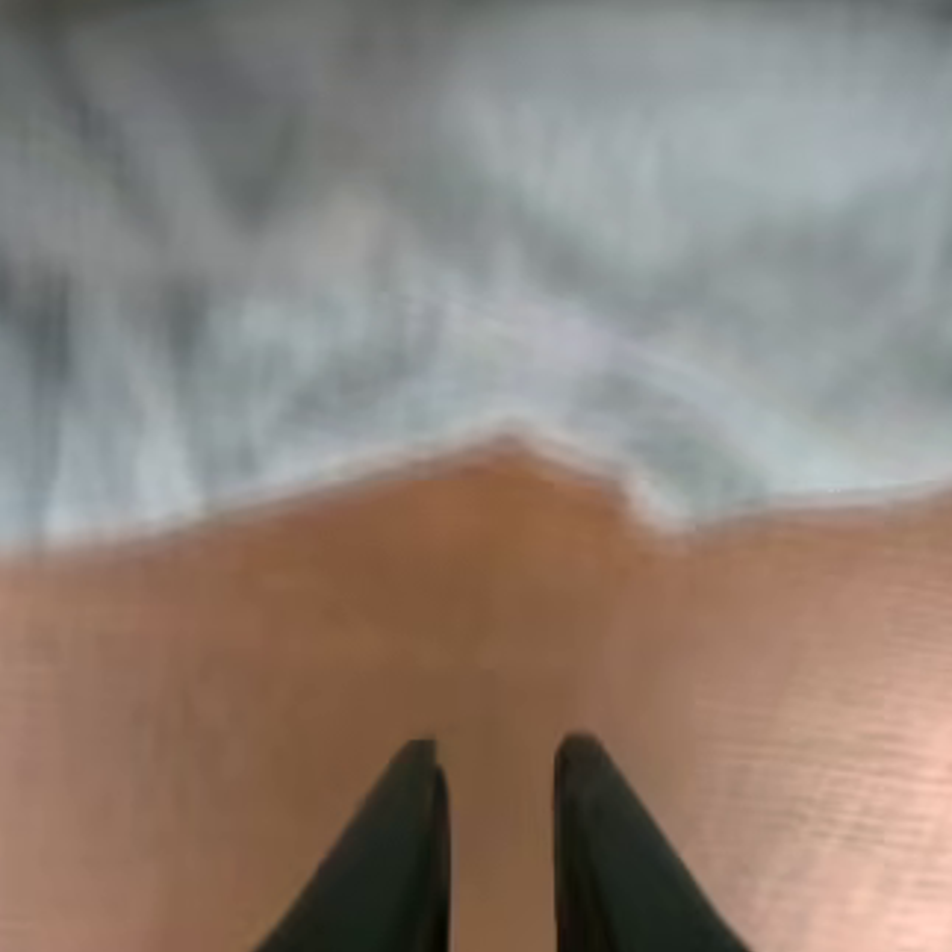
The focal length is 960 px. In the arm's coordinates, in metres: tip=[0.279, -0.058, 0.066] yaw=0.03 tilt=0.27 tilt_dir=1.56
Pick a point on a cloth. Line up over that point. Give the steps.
Cloth: at (764, 237)
Spot straight below the gripper: (501, 561)
Gap right in the image ≈ 0.044 m
Gap up in the image ≈ 0.056 m
Image right, in the arm's axes = (cos(yaw), sin(yaw)) = (cos(0.03), sin(0.03)) = (1.000, 0.030)
Image up, in the arm's axes = (-sin(yaw), cos(yaw)) = (-0.030, 1.000)
Move = gap right × image right + gap up × image up = 0.044 × (1.000, 0.030) + 0.056 × (-0.030, 1.000) = (0.042, 0.057) m
Target = tip + move = (0.279, -0.058) + (0.042, 0.057) = (0.321, -0.001) m
Distance to move = √(0.042² + 0.057²) = 0.071 m
Already lined up (within 0.02 m)? 0.071 ≥ 0.02, so no
